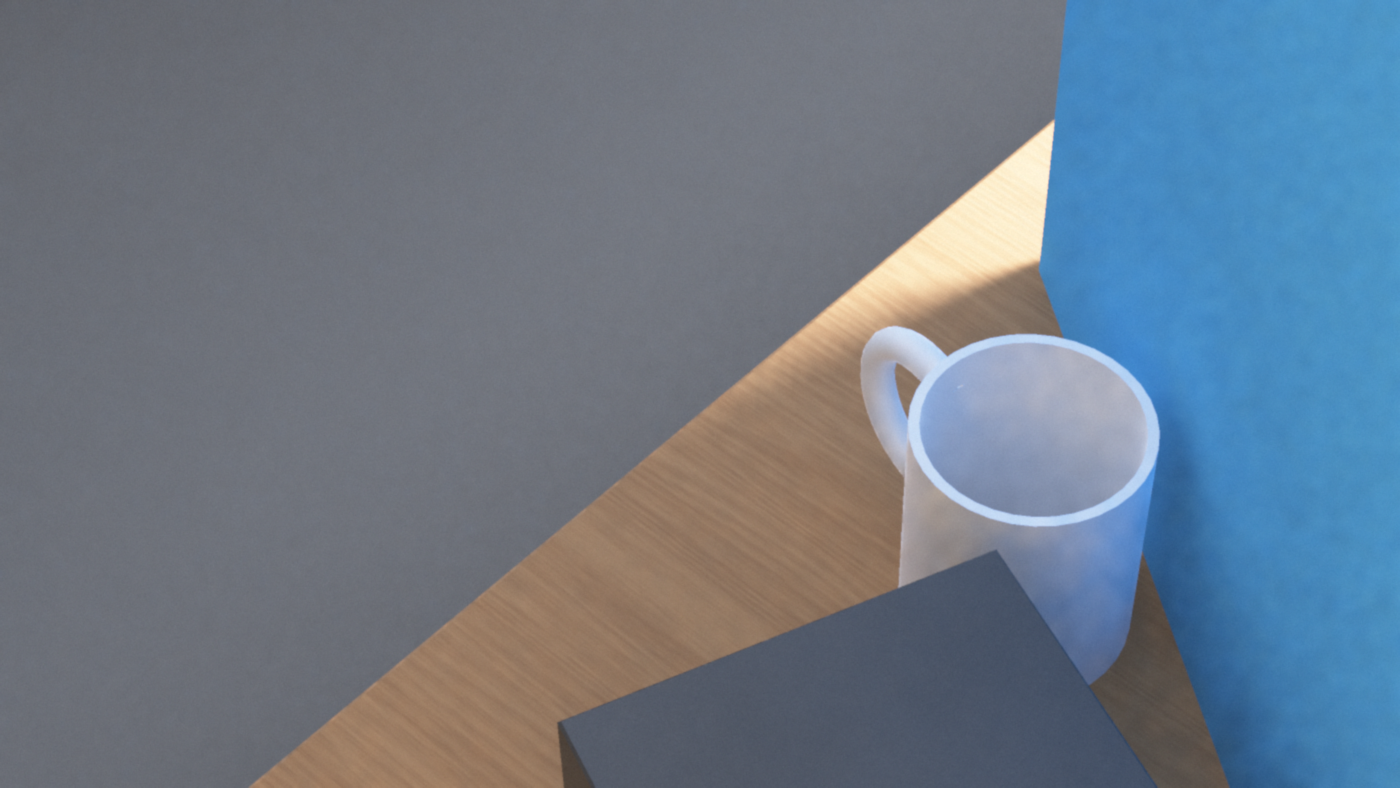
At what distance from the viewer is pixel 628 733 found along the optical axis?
0.672m

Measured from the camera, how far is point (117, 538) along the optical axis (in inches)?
63.95

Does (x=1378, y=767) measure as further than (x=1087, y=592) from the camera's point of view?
No

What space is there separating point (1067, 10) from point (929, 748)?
24.4cm

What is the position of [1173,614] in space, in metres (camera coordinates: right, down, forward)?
(0.134, 0.062, 0.794)

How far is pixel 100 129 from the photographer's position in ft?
6.059

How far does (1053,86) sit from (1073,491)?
3.556 ft

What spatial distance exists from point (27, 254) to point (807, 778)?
1212mm

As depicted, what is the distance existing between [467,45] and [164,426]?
0.370m

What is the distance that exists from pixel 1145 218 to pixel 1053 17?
116.5 cm

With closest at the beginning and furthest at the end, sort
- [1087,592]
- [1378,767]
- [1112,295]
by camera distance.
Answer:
[1378,767]
[1087,592]
[1112,295]

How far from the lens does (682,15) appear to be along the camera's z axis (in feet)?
6.261

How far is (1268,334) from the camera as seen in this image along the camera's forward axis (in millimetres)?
669

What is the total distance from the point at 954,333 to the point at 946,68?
3.339 ft

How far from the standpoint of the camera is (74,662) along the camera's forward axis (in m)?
1.568

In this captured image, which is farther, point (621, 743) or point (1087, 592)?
point (1087, 592)

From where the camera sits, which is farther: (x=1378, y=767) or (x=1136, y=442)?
(x=1136, y=442)

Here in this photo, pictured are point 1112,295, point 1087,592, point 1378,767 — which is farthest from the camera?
point 1112,295

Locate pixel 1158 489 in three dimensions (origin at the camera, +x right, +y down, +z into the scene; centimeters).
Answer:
(12.9, 2.7, 78.9)

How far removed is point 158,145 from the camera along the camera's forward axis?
1.836 metres

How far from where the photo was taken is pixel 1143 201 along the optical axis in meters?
0.759

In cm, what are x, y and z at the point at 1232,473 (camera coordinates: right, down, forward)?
(13.6, 2.0, 71.6)

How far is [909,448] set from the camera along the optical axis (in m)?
0.744
